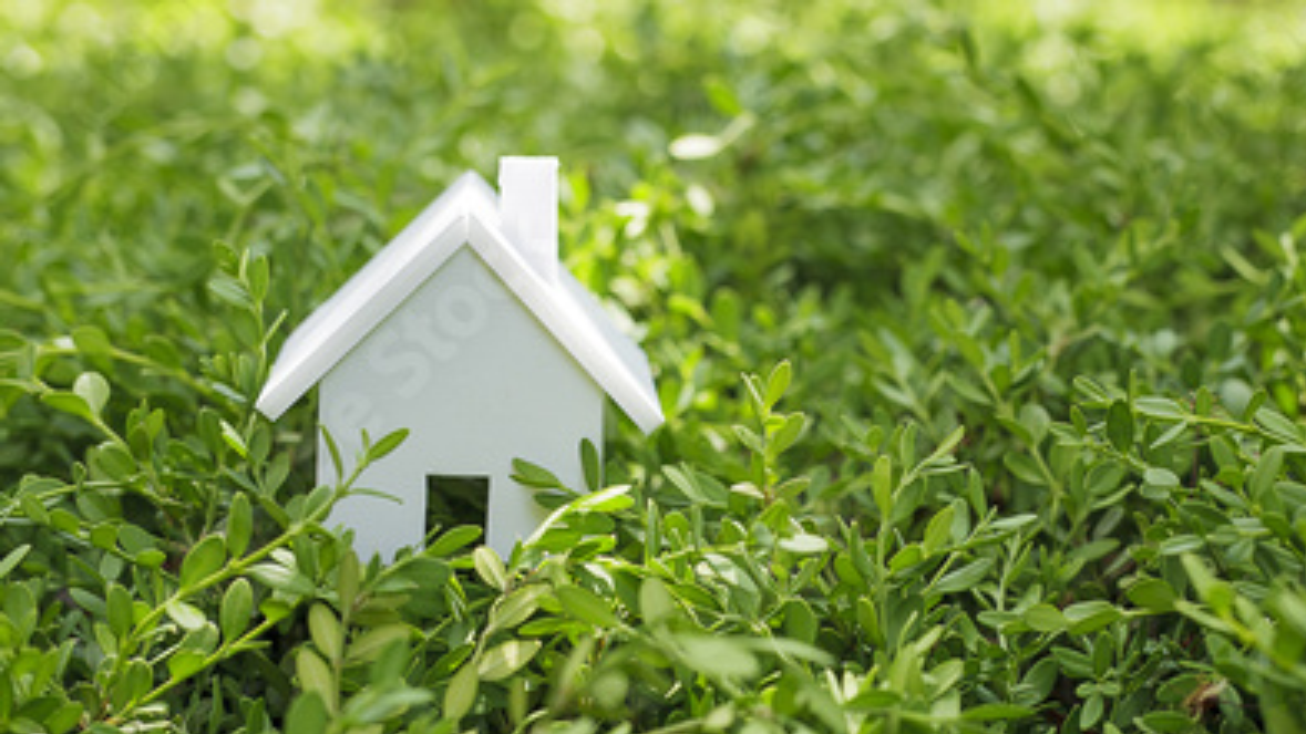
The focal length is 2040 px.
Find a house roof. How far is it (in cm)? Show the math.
Pixel: (420, 264)
Edges: (330, 297), (643, 353)
Size in the image = √((643 - 330)² + (353 - 297)²) = 318 px
Actual size ≈ 8.4 cm
Distance from the camera = focal length × actual size / size in the image = 2040 × 8.4 / 318 = 53.9 cm
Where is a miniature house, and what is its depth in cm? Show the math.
Pixel: (463, 363)
Edges: (340, 523), (556, 161)
Size in the image = √((556 - 340)² + (523 - 161)²) = 422 px
Actual size ≈ 11.3 cm
Distance from the camera = focal length × actual size / size in the image = 2040 × 11.3 / 422 = 54.6 cm
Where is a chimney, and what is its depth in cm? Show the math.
Pixel: (533, 210)
Edges: (523, 157), (543, 277)
Size in the image = √((543 - 523)² + (277 - 157)²) = 122 px
Actual size ≈ 3.4 cm
Distance from the camera = focal length × actual size / size in the image = 2040 × 3.4 / 122 = 56.9 cm
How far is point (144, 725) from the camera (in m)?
0.502
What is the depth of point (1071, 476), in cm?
55.5
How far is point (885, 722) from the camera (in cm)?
48.0
